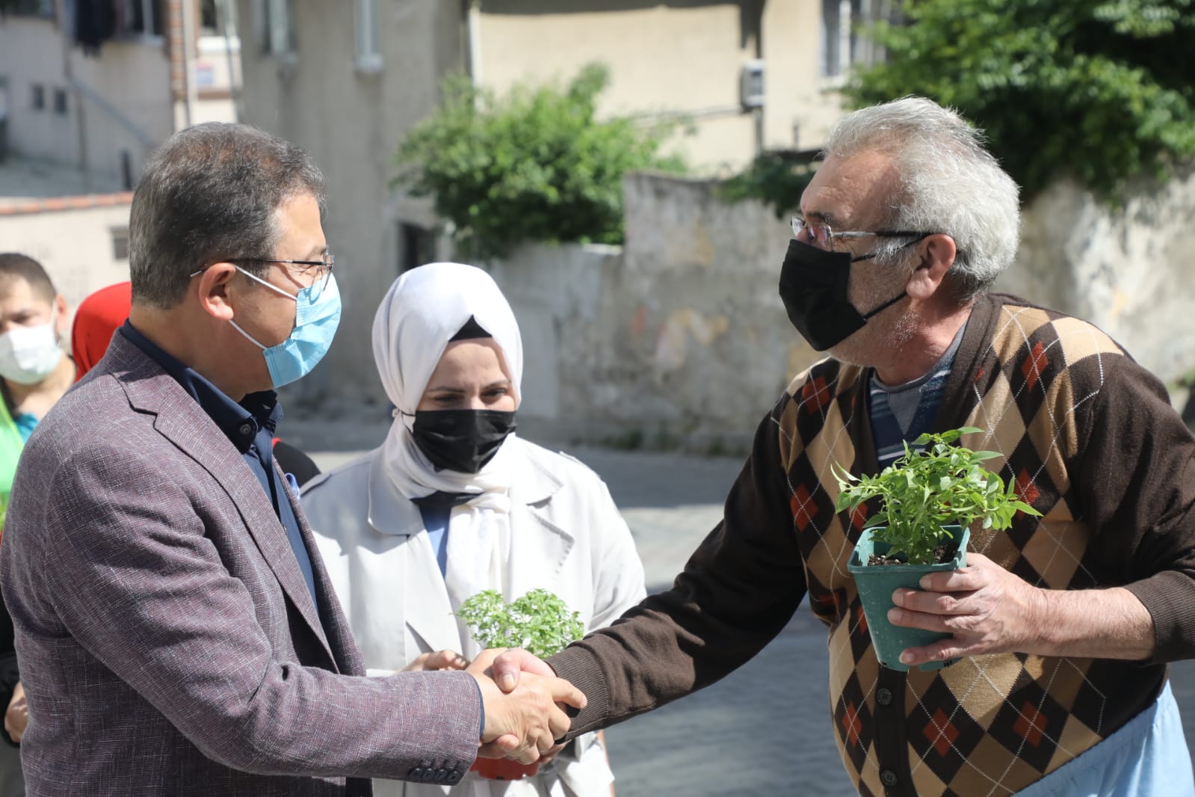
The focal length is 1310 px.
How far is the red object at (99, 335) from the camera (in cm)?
395.3
